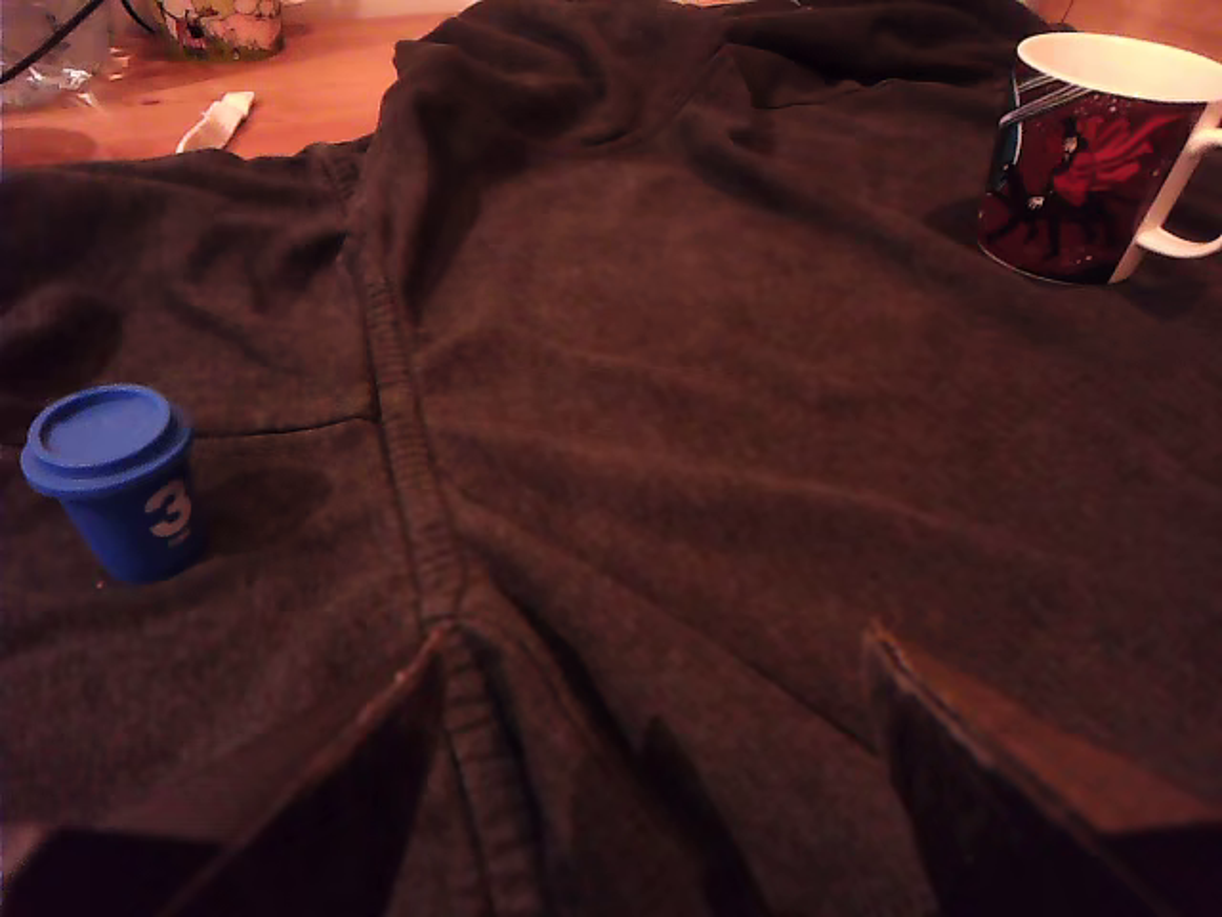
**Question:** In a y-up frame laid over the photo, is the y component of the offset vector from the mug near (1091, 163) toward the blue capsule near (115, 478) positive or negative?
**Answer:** negative

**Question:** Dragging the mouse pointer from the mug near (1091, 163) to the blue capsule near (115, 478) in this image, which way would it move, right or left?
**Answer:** left

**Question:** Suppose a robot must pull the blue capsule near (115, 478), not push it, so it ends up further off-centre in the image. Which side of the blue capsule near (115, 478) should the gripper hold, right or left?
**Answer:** left

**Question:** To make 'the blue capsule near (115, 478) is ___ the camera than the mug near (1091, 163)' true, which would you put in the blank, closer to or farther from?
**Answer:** closer to

